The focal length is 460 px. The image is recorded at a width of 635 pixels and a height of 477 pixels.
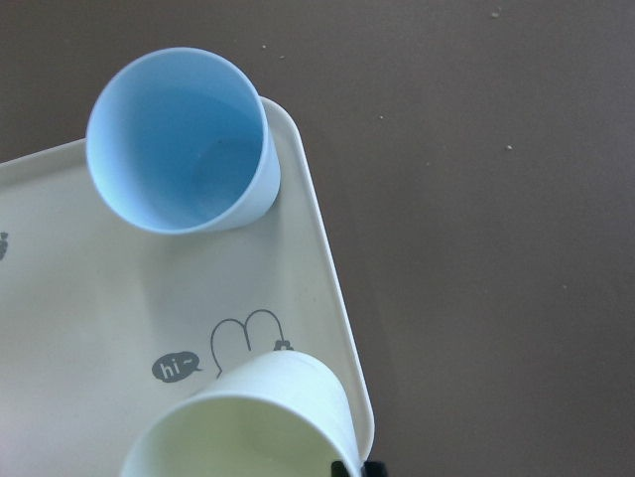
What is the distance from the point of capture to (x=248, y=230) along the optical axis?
264 mm

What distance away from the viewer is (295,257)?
0.854 feet

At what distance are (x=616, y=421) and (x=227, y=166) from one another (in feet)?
0.82

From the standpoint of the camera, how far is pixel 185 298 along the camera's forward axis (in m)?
0.27

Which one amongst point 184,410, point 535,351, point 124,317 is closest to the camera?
point 184,410

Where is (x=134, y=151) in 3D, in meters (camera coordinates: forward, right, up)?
(0.213, -0.085, 0.040)

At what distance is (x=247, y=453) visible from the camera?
218 mm

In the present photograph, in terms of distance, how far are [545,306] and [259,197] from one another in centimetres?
16.2

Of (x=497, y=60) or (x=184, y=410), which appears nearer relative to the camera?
(x=184, y=410)

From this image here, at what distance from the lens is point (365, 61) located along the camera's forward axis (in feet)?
0.87

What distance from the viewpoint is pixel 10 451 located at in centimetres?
26.9

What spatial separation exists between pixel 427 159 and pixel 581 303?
113mm

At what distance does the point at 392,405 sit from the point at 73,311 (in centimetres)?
19.3

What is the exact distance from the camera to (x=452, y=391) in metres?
0.25

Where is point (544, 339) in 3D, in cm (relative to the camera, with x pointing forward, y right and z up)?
(24.4, 12.0, -5.4)

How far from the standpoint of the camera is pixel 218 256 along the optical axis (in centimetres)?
26.5

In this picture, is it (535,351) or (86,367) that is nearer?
(535,351)

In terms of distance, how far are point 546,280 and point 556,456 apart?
9.2 centimetres

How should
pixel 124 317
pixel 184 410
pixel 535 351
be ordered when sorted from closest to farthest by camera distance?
pixel 184 410 < pixel 535 351 < pixel 124 317

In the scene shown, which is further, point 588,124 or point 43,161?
point 43,161

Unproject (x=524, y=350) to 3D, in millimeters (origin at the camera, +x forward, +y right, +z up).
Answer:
(245, 110, -60)

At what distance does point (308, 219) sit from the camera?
26.1cm

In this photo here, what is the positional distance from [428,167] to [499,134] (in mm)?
43
